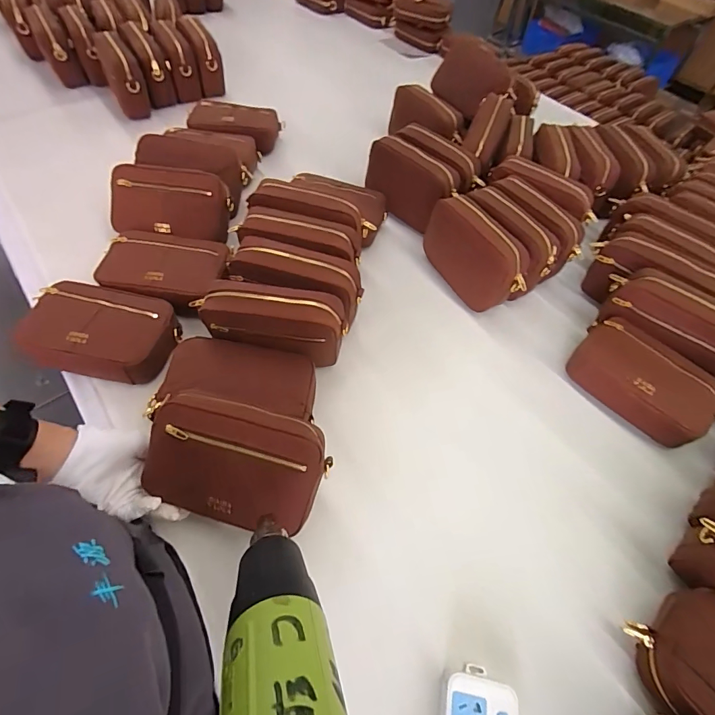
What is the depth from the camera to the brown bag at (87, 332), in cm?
57.3
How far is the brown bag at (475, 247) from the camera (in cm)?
68.5
